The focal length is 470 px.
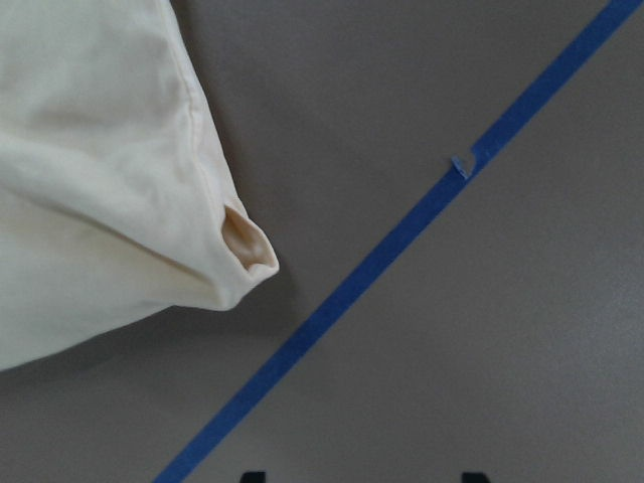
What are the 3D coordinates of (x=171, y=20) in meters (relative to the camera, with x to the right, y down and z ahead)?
(-0.062, -0.090, 0.191)

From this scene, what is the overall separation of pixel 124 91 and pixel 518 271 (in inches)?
7.15

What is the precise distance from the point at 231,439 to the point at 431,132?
16.0cm

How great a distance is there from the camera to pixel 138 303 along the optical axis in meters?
0.19

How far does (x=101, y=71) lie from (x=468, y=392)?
206 millimetres

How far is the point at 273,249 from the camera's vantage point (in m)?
0.20

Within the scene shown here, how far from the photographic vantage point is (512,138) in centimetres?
19.5

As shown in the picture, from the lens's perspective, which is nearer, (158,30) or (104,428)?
(158,30)

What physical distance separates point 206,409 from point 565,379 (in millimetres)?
157

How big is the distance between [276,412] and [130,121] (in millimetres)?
140

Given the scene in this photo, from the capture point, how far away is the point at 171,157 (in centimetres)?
19.0

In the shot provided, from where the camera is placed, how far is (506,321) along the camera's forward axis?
200 mm

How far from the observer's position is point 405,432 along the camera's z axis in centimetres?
20.5

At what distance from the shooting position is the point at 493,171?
19.6 cm

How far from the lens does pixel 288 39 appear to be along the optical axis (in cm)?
19.6

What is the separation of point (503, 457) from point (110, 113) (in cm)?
22.4

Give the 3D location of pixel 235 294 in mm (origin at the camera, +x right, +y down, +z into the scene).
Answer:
(-35, 22, 185)

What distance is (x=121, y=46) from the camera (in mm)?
190

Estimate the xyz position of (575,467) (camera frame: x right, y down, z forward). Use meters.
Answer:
(0.110, 0.100, 0.203)
